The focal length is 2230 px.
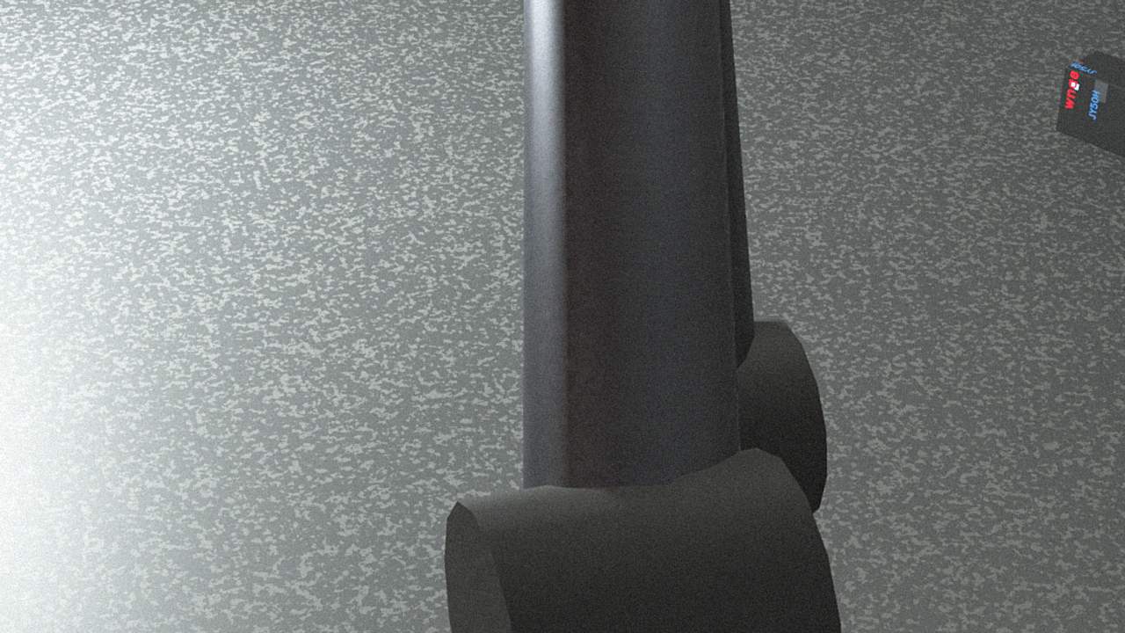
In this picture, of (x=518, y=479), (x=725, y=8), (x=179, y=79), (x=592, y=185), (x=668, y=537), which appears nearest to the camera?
(x=668, y=537)

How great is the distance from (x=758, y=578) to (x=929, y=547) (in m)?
0.46

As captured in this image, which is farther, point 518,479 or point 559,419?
point 518,479

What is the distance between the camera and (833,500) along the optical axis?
1003mm

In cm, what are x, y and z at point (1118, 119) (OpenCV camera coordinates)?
(31.6, -11.2, 127.1)

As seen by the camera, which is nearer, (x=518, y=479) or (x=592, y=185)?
(x=592, y=185)

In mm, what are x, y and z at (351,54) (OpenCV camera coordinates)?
(-130, -161, 1374)

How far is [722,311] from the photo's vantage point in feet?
1.94

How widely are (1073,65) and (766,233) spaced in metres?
0.23

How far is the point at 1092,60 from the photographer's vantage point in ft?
4.24

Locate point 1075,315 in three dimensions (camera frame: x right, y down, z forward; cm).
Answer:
(26.1, -0.1, 113.7)

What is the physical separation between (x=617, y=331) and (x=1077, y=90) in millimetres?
777

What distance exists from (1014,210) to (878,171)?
81mm

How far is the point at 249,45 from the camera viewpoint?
1383 mm

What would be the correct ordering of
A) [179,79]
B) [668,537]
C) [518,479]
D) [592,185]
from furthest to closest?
[179,79], [518,479], [592,185], [668,537]

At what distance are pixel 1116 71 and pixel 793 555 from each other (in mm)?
809

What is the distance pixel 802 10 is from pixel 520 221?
0.33 metres

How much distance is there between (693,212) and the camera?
59.5cm

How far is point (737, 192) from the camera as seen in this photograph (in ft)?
2.50

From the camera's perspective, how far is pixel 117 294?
113.8cm

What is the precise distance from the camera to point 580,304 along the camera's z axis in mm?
580

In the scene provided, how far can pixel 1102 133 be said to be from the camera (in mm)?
1282

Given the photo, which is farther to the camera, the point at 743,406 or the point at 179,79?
the point at 179,79
